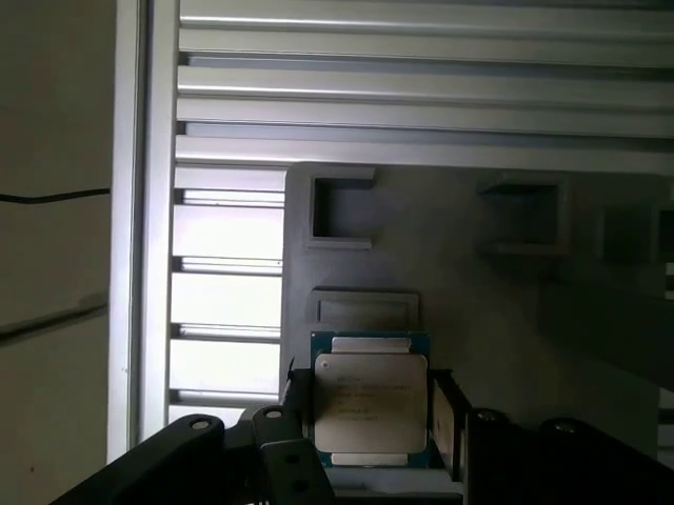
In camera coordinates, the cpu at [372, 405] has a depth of 15 cm.
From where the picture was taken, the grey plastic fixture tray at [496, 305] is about 23 cm away.
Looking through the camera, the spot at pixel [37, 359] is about 109 cm away.
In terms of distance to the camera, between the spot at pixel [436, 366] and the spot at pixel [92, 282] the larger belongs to the spot at pixel [92, 282].
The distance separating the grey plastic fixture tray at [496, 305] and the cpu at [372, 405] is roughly 12 cm.
